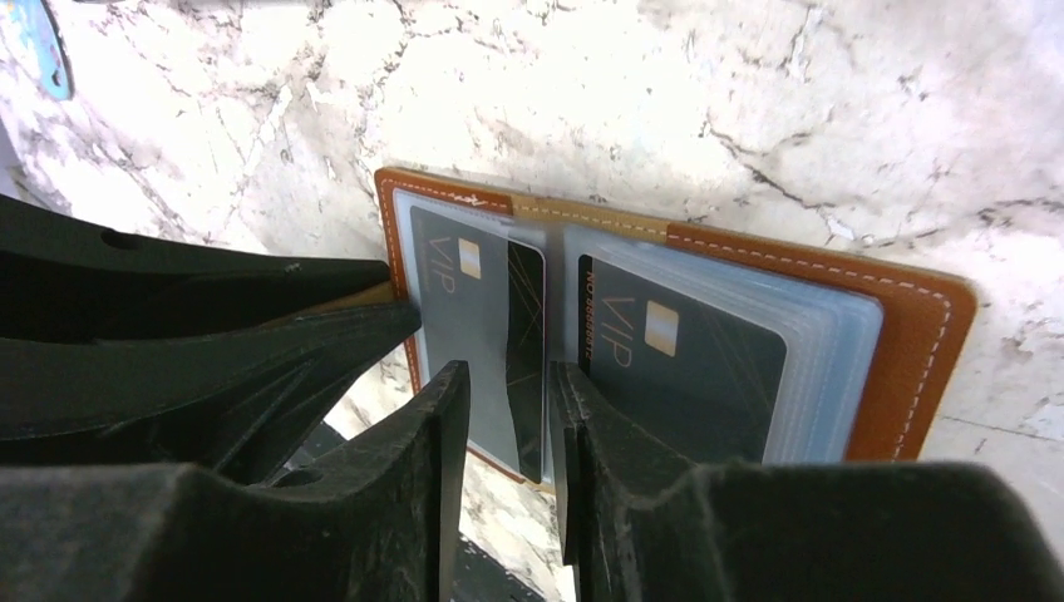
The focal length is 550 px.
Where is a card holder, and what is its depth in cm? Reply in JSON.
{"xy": [925, 297], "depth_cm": 9.7}
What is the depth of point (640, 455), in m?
0.082
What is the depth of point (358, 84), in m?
0.172
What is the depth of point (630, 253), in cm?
12.7
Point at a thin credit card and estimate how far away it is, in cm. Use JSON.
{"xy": [681, 363], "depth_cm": 12.7}
